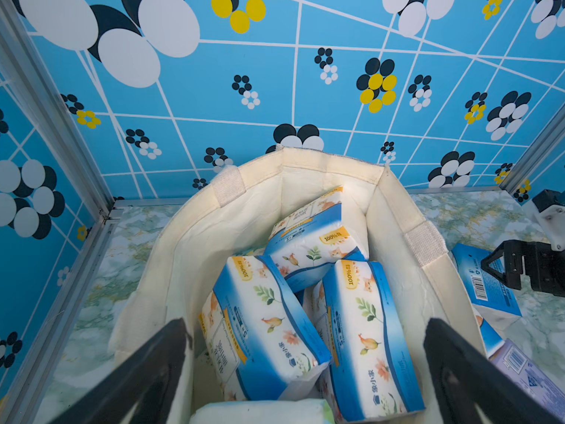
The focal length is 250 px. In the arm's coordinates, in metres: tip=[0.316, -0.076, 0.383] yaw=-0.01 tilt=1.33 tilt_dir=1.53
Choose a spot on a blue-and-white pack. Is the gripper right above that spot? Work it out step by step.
Blue-and-white pack: at (270, 356)
Spot straight below the gripper: (277, 410)
Offset right in the picture ≈ -0.007 m
Offset up in the picture ≈ 0.037 m
Picture right, in the arm's axes = (cos(yaw), sin(yaw)) = (cos(-0.01), sin(-0.01)) = (1.000, -0.010)
Picture up, in the arm's axes = (-sin(yaw), cos(yaw)) = (0.010, 1.000)
Move = offset right × picture right + offset up × picture up = -0.007 × (1.000, -0.010) + 0.037 × (0.010, 1.000) = (-0.007, 0.037) m
New position = tip + move = (0.316, -0.076) + (-0.007, 0.037) = (0.309, -0.039) m
Length of the move = √((-0.007)² + 0.037²) = 0.038 m
Lined up (within 0.02 m)? 0.038 ≥ 0.02, so no
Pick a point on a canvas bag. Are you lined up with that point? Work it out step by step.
Canvas bag: at (226, 220)
Spot straight below the gripper: (277, 410)
Offset right in the picture ≈ -0.076 m
Offset up in the picture ≈ 0.175 m
Picture right, in the arm's axes = (cos(yaw), sin(yaw)) = (cos(-0.01), sin(-0.01)) = (1.000, -0.010)
Picture up, in the arm's axes = (-sin(yaw), cos(yaw)) = (0.010, 1.000)
Move = offset right × picture right + offset up × picture up = -0.076 × (1.000, -0.010) + 0.175 × (0.010, 1.000) = (-0.074, 0.176) m
New position = tip + move = (0.316, -0.076) + (-0.074, 0.176) = (0.242, 0.100) m
Length of the move = √((-0.074)² + 0.176²) = 0.191 m
Lined up (within 0.02 m)? 0.191 ≥ 0.02, so no
